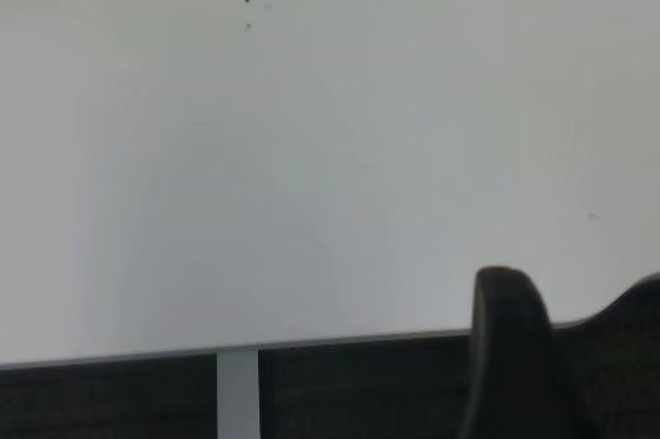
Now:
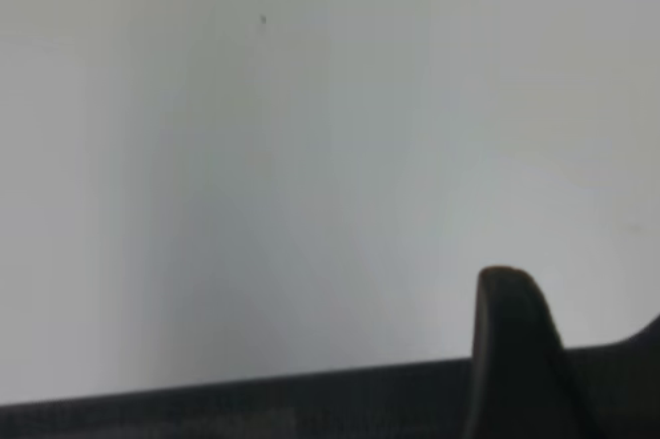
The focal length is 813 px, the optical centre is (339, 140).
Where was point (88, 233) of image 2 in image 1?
[64, 209]
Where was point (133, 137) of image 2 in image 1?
[117, 123]
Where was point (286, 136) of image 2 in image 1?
[264, 127]
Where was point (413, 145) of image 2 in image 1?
[384, 139]
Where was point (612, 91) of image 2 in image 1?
[572, 98]
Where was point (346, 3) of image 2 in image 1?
[327, 14]
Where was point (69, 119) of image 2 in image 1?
[56, 105]
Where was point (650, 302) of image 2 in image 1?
[610, 289]
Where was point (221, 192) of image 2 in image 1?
[198, 175]
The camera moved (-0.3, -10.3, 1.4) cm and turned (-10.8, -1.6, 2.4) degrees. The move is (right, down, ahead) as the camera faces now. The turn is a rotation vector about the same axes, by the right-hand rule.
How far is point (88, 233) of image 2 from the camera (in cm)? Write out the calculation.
In image 1: (64, 209)
Lens distortion: small
Corrected for the turn = (64, 209) rotated by (10.8, 1.6, -2.4) degrees = (89, 66)
Disparity in y = 66 - 233 = -167 px
Pixels from centre = 66 - 140 = -74 px
Depth = (focal length * move down - pixels from centre * move ahead) / disparity = (813 * (-10.3) - (-74) * 1.4) / (-167) = (-8373.9 - (-103.6)) / (-167) = -8270.3 / (-167) = 49.5 cm
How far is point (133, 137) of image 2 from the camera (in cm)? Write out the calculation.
In image 1: (117, 123)
Lens distortion: small
Corrected for the turn = (117, 123) rotated by (10.8, 1.6, -2.4) degrees = (133, -23)
Disparity in y = -23 - 137 = -160 px
Pixels from centre = -23 - 140 = -163 px
Depth = (focal length * move down - pixels from centre * move ahead) / disparity = (813 * (-10.3) - (-163) * 1.4) / (-160) = (-8373.9 - (-228.2)) / (-160) = -8145.7 / (-160) = 50.9 cm
